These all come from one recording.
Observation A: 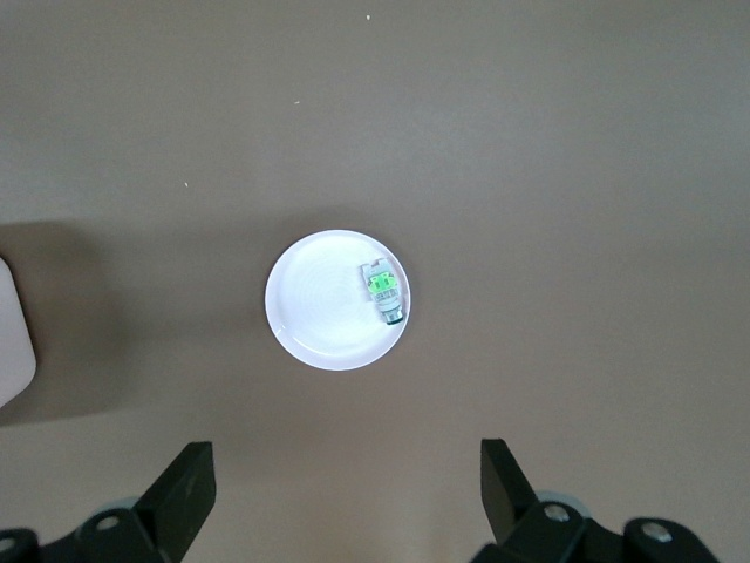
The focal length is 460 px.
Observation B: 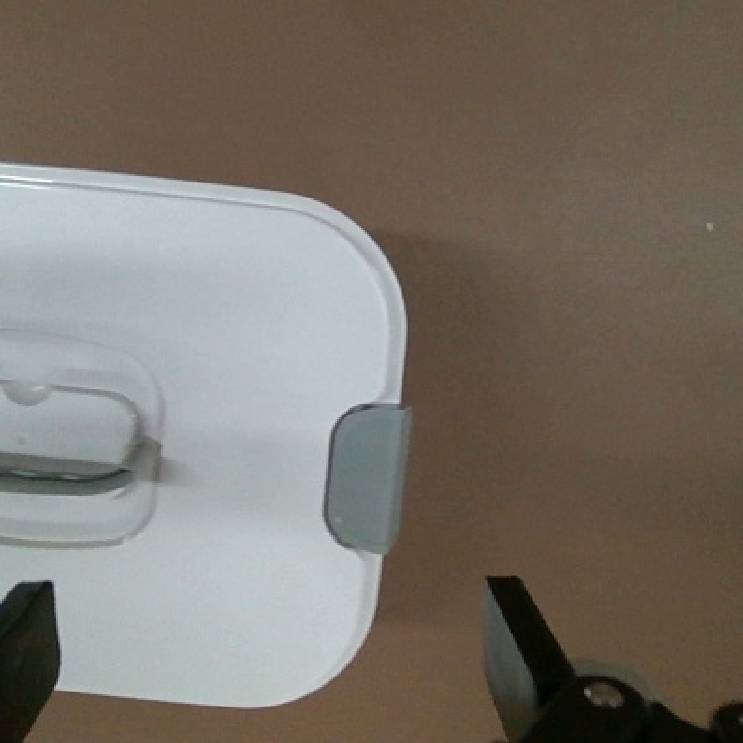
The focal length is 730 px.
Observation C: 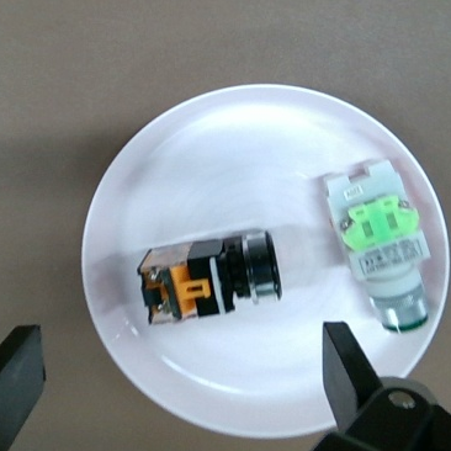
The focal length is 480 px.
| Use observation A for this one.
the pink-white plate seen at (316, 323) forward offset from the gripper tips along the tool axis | 17 in |
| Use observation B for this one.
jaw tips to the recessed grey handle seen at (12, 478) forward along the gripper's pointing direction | 6 in |
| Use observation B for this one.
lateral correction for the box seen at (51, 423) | left |
